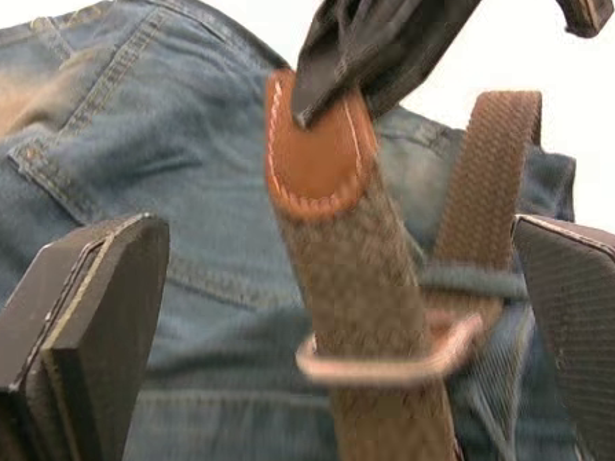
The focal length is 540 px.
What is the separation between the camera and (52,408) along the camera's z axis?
6.1cm

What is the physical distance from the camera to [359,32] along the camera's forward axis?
0.13 m

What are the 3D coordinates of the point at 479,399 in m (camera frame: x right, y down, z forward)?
(0.061, 0.061, 0.197)

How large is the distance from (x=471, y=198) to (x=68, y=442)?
0.753 feet

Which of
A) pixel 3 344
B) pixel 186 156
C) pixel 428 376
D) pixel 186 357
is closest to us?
pixel 3 344

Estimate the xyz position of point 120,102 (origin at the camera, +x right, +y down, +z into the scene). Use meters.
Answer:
(-0.096, -0.066, 0.274)

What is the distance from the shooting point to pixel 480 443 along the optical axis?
190 millimetres

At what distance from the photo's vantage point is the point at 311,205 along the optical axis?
0.13 meters

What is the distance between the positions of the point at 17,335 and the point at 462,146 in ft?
0.84

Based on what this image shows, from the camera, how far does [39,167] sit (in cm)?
23.3

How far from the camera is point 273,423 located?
0.682 ft

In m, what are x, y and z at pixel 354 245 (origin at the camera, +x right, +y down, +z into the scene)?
(0.011, 0.004, 0.133)

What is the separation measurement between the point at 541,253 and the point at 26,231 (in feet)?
0.68

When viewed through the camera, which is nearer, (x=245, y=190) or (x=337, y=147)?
(x=337, y=147)

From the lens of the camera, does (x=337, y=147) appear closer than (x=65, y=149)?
Yes

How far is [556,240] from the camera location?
0.09 meters

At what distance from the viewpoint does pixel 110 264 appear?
2.85 inches

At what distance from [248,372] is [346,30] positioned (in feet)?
0.46

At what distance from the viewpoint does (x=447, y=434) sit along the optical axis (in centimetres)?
13.8

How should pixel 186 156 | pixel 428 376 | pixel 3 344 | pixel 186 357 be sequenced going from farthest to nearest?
pixel 186 156 > pixel 186 357 > pixel 428 376 > pixel 3 344

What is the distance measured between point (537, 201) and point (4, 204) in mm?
252

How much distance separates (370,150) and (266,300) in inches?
5.15
